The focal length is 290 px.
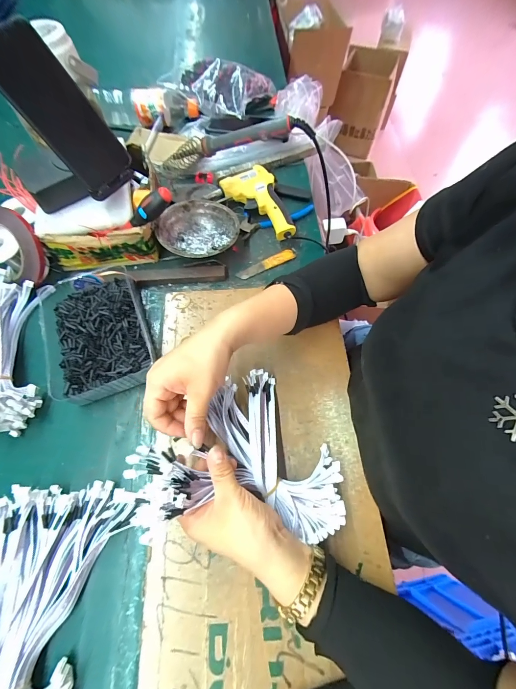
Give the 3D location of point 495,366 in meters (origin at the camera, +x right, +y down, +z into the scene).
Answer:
(0.143, 0.013, 0.177)

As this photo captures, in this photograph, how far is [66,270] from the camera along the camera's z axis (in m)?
0.48

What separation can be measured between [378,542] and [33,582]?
36.0cm

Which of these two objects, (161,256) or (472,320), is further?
(161,256)

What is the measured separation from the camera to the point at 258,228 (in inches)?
20.15

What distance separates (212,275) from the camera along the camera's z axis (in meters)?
0.46

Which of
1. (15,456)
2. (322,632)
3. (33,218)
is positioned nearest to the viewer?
(322,632)

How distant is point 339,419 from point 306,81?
67.3 centimetres

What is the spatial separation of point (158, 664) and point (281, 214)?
58.1 centimetres

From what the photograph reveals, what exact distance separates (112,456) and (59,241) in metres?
0.31

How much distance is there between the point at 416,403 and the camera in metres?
0.21

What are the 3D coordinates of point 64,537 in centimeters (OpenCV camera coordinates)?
(-20.9, 20.9, 31.9)

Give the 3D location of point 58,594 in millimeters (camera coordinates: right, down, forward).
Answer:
(-198, 248, 293)

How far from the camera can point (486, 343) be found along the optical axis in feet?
0.59

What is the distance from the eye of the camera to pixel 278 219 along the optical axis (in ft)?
1.61

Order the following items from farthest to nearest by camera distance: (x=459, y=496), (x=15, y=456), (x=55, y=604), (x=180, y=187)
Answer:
(x=180, y=187), (x=15, y=456), (x=55, y=604), (x=459, y=496)

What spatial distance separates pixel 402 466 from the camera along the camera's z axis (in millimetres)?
207

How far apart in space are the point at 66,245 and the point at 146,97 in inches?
16.02

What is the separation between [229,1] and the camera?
3.192ft

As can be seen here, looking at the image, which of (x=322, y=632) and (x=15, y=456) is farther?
(x=15, y=456)

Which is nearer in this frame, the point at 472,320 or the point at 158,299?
the point at 472,320

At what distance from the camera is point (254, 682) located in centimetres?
27.9

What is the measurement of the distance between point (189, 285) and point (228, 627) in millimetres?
423
